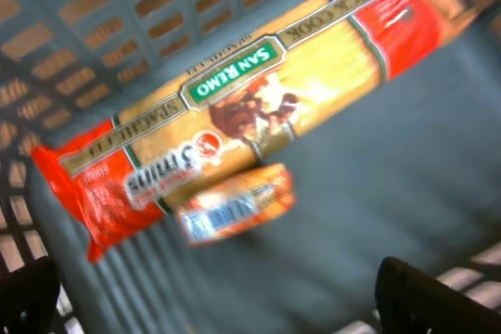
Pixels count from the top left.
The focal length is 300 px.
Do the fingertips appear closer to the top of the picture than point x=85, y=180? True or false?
false
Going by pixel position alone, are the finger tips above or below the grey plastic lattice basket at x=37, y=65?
below
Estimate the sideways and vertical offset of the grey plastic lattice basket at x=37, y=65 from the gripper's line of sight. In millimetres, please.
left by 106 millimetres / up by 48 millimetres
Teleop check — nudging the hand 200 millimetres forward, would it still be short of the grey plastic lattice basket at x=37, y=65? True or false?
false
